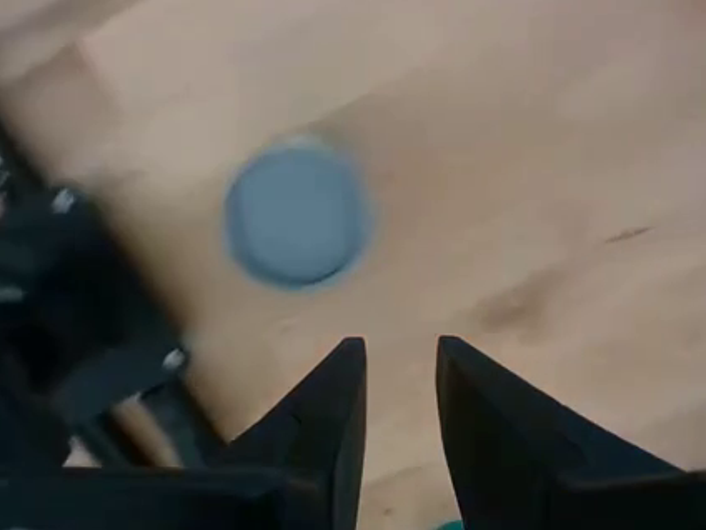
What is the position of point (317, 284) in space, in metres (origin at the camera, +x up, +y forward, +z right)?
(-0.009, 0.241, -0.016)

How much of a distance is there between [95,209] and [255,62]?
0.12 metres

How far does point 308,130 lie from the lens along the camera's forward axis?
29.5cm

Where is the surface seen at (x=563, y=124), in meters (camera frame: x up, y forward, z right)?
(0.078, 0.301, 0.117)

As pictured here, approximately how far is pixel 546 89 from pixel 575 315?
14.1 cm

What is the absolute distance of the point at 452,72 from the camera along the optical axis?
288 millimetres

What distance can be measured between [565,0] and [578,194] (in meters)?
0.10

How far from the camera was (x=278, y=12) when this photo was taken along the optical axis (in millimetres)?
274

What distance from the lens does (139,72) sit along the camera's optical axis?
0.28 meters

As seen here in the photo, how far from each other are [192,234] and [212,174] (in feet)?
0.12

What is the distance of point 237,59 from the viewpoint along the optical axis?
280 millimetres

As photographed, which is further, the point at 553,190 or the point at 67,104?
the point at 553,190

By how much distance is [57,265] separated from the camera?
28.2 centimetres

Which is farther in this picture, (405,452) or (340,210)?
(405,452)

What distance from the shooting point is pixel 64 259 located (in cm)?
28.2

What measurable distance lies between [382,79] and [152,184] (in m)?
0.14

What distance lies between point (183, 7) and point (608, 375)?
33.9cm

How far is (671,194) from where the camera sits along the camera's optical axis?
318 millimetres

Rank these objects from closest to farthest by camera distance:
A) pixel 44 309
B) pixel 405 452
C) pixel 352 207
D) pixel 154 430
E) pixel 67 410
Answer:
pixel 352 207, pixel 44 309, pixel 67 410, pixel 154 430, pixel 405 452

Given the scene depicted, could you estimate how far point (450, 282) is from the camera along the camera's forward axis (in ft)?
1.08

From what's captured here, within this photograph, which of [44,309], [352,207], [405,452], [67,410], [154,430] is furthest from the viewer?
[405,452]

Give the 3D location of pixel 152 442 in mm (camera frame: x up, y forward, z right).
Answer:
(-114, 342, -129)
